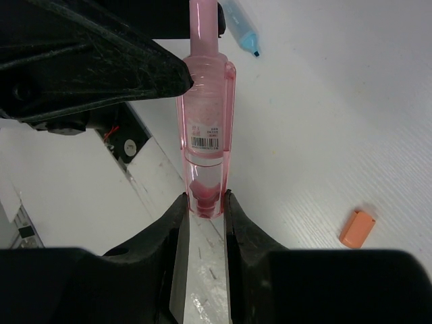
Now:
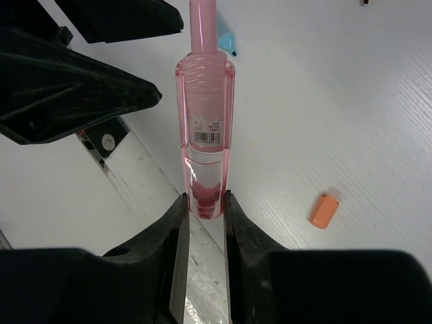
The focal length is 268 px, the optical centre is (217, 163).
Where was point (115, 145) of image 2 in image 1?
[137, 151]
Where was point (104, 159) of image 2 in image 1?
[127, 165]
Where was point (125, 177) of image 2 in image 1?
[146, 184]
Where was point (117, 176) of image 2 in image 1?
[138, 182]
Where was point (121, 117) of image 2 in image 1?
[143, 122]
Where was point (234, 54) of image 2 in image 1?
[256, 54]
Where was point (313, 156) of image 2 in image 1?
[345, 166]
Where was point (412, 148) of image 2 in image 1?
out of view
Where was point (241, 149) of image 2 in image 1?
[264, 157]
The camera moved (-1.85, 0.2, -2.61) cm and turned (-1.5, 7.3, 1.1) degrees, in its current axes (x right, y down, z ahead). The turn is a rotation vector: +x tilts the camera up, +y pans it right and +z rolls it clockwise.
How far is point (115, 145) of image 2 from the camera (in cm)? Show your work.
Match in image 1: (137, 151)
Lens distortion: small
With the camera's turn undone = (137, 151) rotated by (1.5, -7.3, -1.1) degrees = (98, 145)
Disparity in x = 98 - 115 = -17 px
Pixels from centre = 98 - 217 = -119 px
Depth = (focal length × move right - pixels from centre × move ahead) / disparity = (268 × (-1.85) - (-119) × (-2.61)) / (-17) = (-495.8 - 310.59) / (-17) = -806.39 / (-17) = 47.4 cm
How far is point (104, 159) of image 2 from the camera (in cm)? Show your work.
Match in image 1: (127, 165)
Lens distortion: small
With the camera's turn undone = (127, 165) rotated by (1.5, -7.3, -1.1) degrees = (87, 160)
Disparity in x = 87 - 104 = -17 px
Pixels from centre = 87 - 217 = -130 px
Depth = (focal length × move right - pixels from centre × move ahead) / disparity = (268 × (-1.85) - (-130) × (-2.61)) / (-17) = (-495.8 - 339.3) / (-17) = -835.1 / (-17) = 49.1 cm
